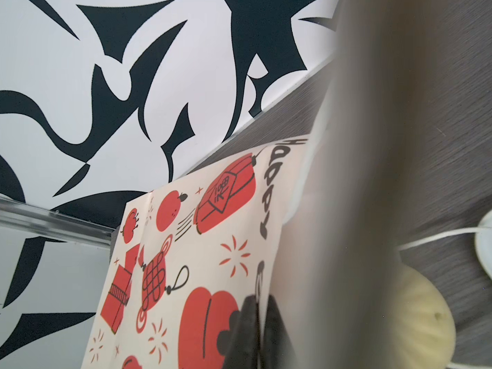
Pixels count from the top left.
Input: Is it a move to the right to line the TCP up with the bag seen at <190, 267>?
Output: No.
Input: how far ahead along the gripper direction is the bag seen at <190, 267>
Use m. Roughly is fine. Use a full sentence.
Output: The forward offset of the bag seen at <190, 267> from the gripper's fingertips along the gripper's pointing direction is 0.04 meters.
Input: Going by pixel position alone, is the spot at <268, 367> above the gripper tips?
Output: No.
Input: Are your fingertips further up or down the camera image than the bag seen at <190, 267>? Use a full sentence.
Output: In the camera image, the fingertips appear further down.
